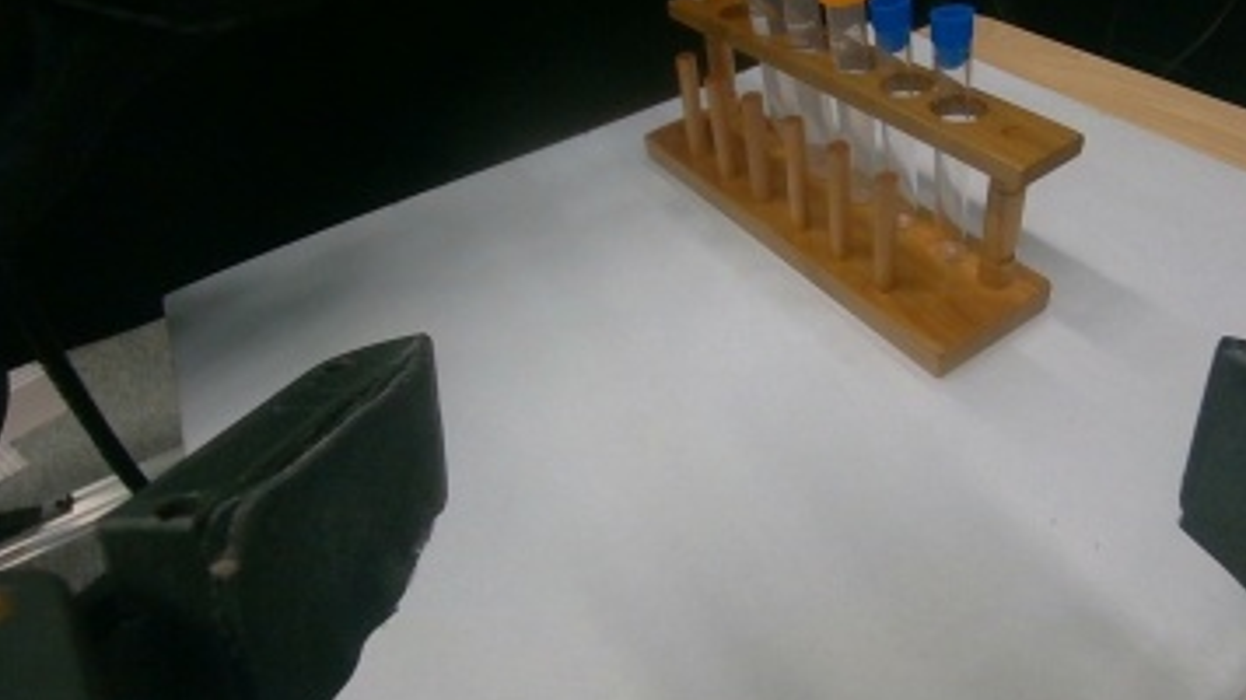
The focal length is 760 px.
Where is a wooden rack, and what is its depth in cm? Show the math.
Position in the image: (943, 302)
Edges: (807, 275), (892, 68)
Apparent size = sqrt((892 - 807)**2 + (275 - 68)**2) = 224 px
Actual size ~ 9.8 cm
Distance = focal length * actual size / apparent size = 760 * 9.8 / 224 = 33.3 cm
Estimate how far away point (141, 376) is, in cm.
127.5
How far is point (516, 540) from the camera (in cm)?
27.4
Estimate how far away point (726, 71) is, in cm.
42.7
